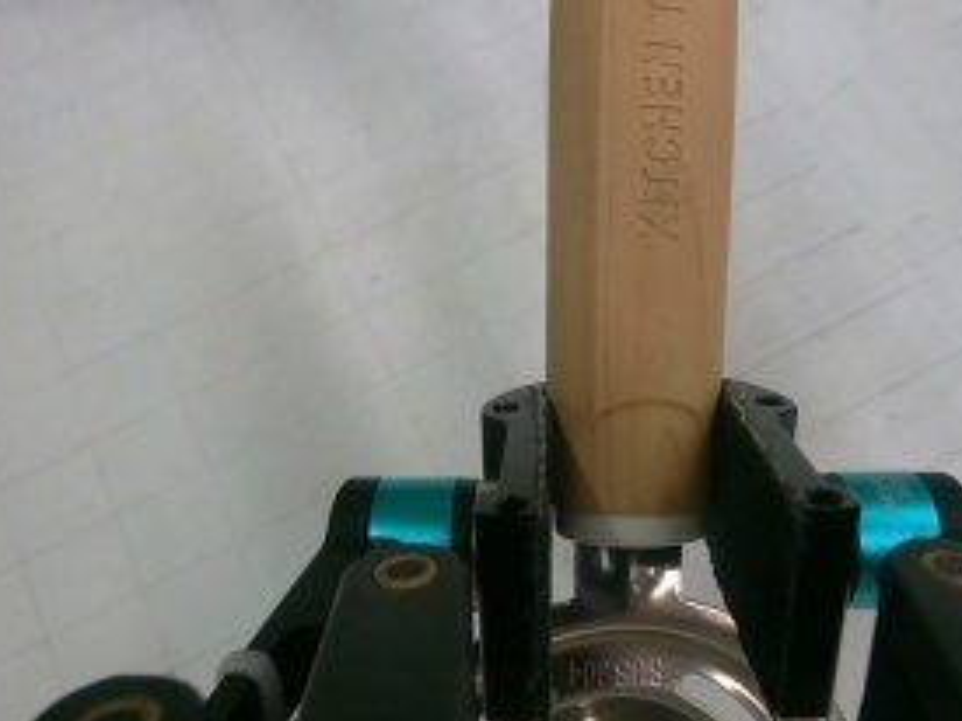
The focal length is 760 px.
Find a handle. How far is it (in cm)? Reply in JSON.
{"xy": [641, 50], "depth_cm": 9.2}
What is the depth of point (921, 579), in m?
0.065
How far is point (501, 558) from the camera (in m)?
0.073
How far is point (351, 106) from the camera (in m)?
0.207
